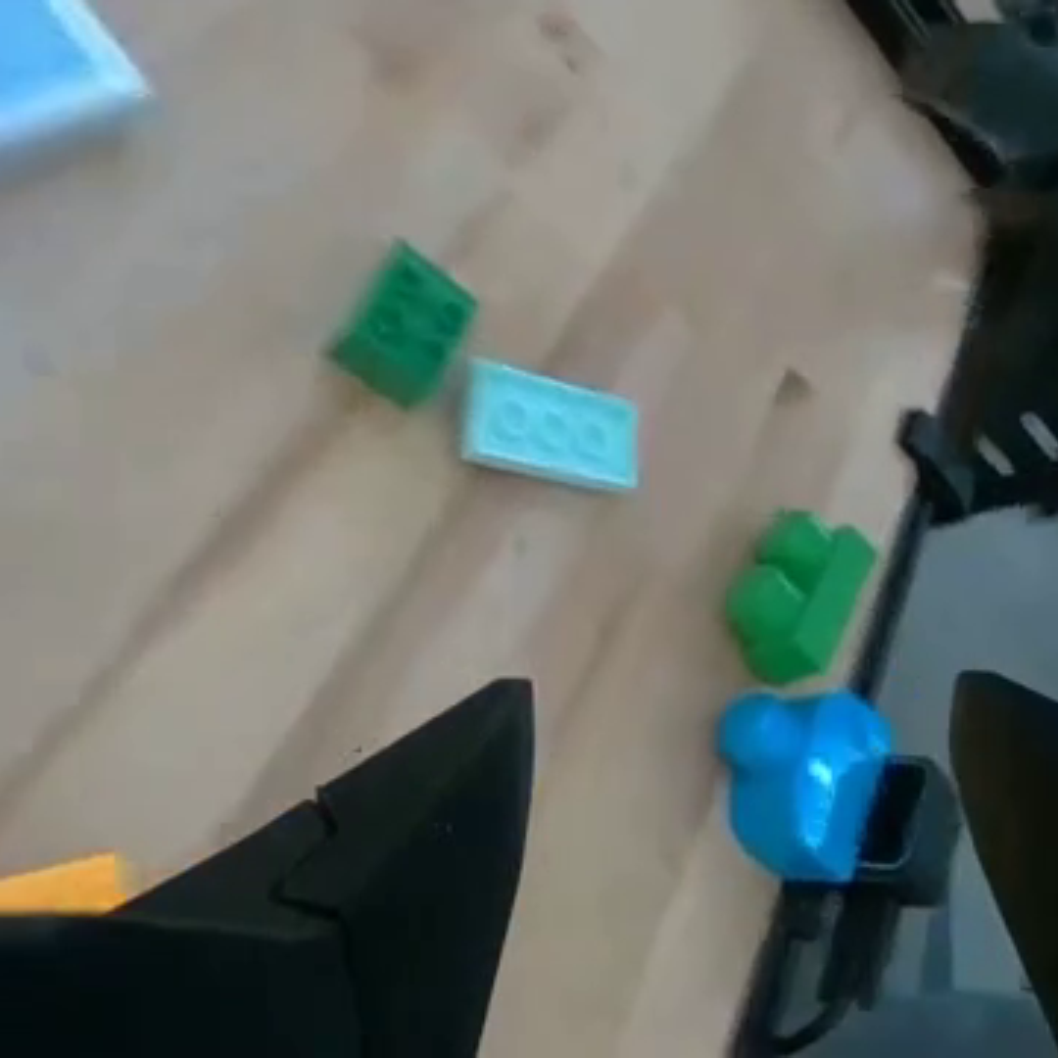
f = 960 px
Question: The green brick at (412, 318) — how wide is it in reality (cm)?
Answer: About 3.0 centimeters

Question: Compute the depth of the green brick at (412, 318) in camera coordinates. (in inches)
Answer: About 11.2 inches

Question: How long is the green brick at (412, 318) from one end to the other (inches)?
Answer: About 1.7 inches

